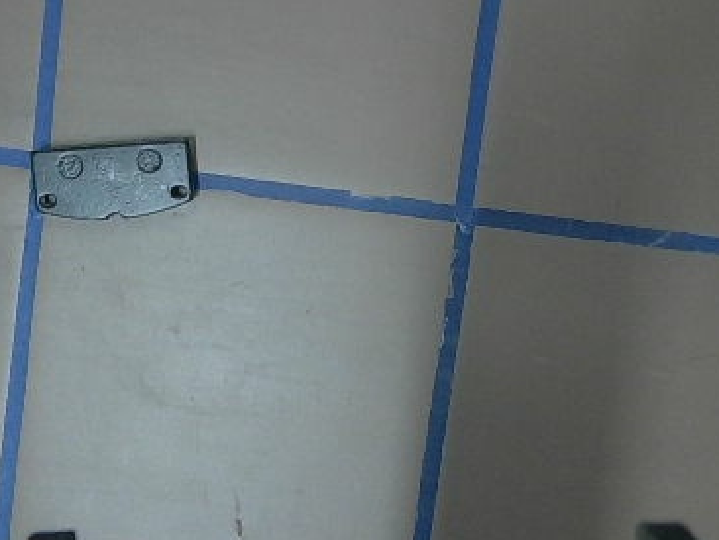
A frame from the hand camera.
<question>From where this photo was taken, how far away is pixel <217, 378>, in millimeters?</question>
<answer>about 510 mm</answer>
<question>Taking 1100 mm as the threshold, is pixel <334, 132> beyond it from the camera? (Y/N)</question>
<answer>N</answer>
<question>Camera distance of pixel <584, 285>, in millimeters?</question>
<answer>about 501 mm</answer>
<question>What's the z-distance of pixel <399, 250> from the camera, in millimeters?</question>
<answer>about 499 mm</answer>
